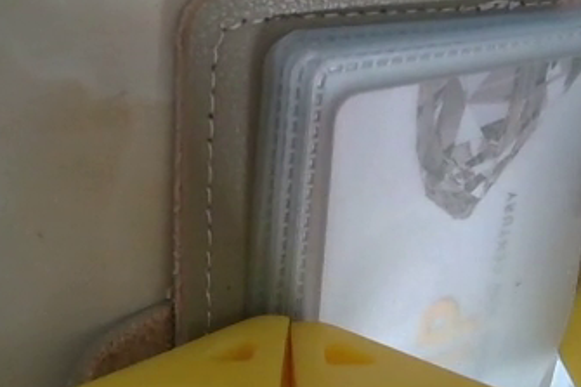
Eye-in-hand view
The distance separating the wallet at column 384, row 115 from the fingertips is 0.04 m.
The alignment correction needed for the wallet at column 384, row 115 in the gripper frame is 0.01 m right and 0.03 m up.
